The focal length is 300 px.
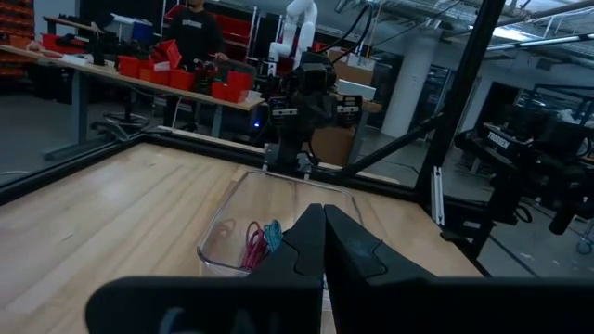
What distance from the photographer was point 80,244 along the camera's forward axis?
350 mm

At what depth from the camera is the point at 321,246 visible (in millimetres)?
73

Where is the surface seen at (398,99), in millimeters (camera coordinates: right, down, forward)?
(1690, -1199, 5102)

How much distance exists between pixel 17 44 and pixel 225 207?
9.170 ft

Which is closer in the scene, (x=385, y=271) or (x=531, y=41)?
(x=385, y=271)

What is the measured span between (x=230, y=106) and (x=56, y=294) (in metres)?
1.93

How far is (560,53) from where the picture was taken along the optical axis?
14.788 ft

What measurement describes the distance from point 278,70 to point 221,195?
77.54 inches

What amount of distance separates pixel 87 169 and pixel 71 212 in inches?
6.18

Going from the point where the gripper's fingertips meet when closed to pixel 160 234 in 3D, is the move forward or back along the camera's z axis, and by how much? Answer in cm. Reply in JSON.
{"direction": "forward", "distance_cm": 29.8}

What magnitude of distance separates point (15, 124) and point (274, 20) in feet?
10.16

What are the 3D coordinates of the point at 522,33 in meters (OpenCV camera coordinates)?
(3.161, -1.935, 4.215)

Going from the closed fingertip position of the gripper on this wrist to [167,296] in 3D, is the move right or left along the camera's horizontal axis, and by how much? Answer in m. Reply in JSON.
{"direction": "left", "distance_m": 0.025}

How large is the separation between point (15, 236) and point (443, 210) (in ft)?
2.54

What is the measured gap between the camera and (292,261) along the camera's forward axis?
0.07 meters

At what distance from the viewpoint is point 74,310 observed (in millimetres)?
269

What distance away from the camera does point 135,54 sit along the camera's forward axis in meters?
2.30

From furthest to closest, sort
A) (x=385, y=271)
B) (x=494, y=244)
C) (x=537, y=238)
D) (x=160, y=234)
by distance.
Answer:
(x=537, y=238)
(x=494, y=244)
(x=160, y=234)
(x=385, y=271)

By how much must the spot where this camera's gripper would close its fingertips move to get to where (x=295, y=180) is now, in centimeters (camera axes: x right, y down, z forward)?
(-1.9, 0.6, 63.5)

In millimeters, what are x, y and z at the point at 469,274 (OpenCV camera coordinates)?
(292, 179, 512)

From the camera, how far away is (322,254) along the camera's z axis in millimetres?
70

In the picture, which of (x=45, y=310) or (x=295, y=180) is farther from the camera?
(x=295, y=180)

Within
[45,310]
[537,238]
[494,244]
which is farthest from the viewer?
[537,238]

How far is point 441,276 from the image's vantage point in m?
0.48

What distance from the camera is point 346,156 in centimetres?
249.7

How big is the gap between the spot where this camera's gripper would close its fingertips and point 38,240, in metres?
0.39

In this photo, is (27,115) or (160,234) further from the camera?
(27,115)
